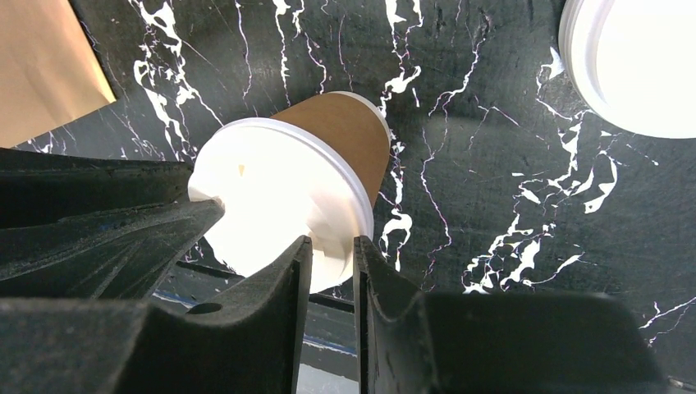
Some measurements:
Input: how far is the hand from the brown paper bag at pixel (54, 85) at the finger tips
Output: 245 mm.
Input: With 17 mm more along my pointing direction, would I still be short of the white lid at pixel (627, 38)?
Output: Yes.
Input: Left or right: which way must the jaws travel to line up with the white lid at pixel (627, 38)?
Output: Right.
